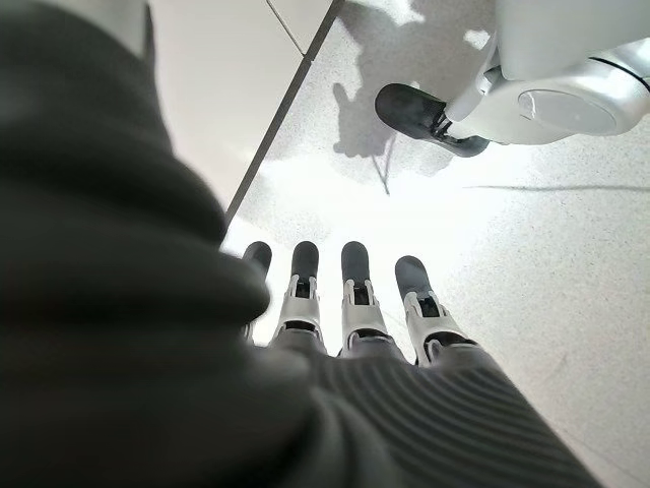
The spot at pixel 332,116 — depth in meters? approx. 0.518 metres
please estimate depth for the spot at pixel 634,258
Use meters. approx. 0.439 metres
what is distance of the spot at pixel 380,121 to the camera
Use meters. approx. 0.504 metres
